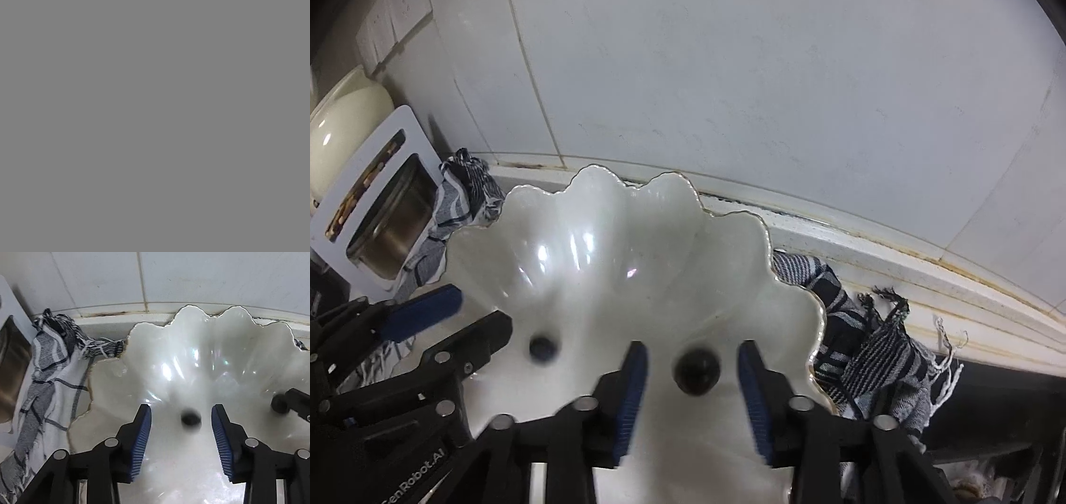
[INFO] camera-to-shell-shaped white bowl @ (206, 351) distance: 20.9 centimetres.
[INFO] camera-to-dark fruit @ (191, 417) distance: 19.8 centimetres.
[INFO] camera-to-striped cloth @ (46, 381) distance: 22.4 centimetres.
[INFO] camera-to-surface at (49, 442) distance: 19.1 centimetres.
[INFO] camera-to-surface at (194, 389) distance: 20.9 centimetres.
